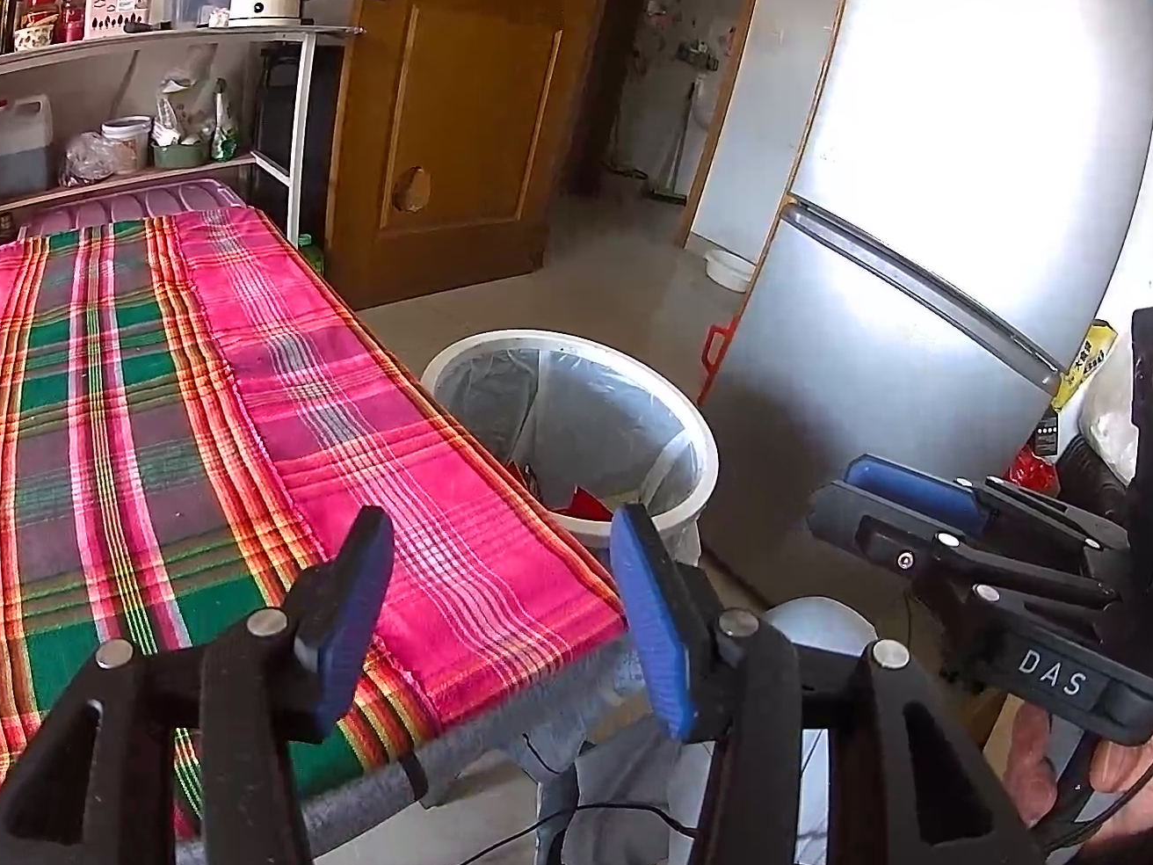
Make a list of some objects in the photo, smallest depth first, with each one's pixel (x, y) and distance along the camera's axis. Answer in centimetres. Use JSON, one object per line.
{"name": "white plastic bucket", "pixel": [591, 416], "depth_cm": 52.3}
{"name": "white plastic bucket", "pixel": [133, 133], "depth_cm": 92.1}
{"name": "white plastic bucket", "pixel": [729, 270], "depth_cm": 219.7}

